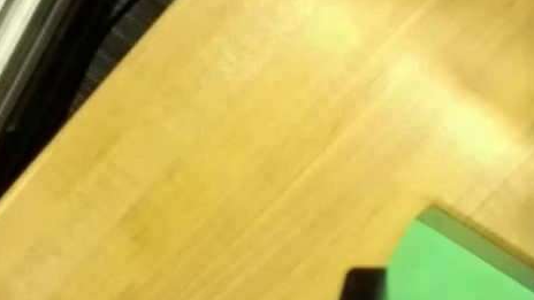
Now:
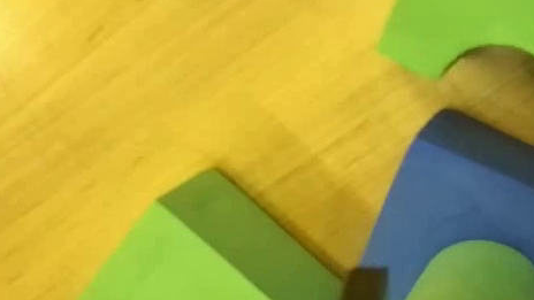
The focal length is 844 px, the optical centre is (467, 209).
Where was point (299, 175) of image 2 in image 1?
[494, 197]
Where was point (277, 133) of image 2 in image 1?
[475, 171]
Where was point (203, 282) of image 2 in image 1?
[454, 272]
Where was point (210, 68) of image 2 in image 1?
[421, 134]
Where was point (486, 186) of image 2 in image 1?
out of view
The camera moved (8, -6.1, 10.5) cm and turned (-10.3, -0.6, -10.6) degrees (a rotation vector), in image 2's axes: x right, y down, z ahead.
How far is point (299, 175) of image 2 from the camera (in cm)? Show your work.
Same point in image 1: (494, 197)
Lens distortion: small
Without the rotation = (494, 197) rotated by (10.3, 0.6, 10.6) degrees = (519, 50)
Shift in x = 519 - 299 = 220 px
Pixels from centre = 519 - 467 = 52 px
Depth = (focal length × move right - pixels from centre × move ahead) / shift = (844 × 8 - 52 × 10.5) / 220 = (6752 - 546) / 220 = 6206 / 220 = 28.2 cm
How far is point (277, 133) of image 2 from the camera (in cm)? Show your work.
Same point in image 1: (475, 171)
Lens distortion: small
Without the rotation = (475, 171) rotated by (10.3, 0.6, 10.6) degrees = (505, 20)
Shift in x = 505 - 277 = 228 px
Pixels from centre = 505 - 467 = 38 px
Depth = (focal length × move right - pixels from centre × move ahead) / shift = (844 × 8 - 38 × 10.5) / 228 = (6752 - 399) / 228 = 6353 / 228 = 27.9 cm
